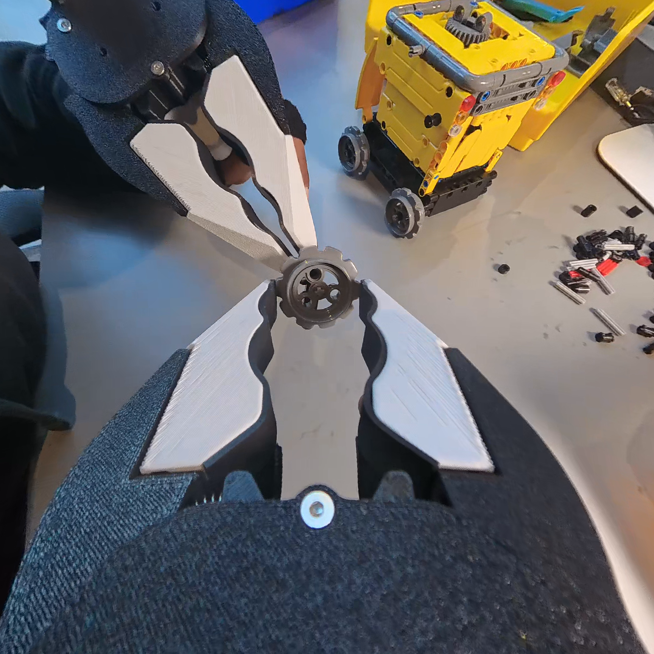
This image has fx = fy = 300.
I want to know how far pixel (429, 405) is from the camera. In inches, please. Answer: 3.0
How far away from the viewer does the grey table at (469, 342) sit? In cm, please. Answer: 22.6
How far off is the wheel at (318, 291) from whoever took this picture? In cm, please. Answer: 14.0
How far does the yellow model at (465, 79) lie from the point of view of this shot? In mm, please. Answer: 168
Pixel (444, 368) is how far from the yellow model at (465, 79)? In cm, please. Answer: 17.8
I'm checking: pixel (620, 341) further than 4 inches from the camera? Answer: yes
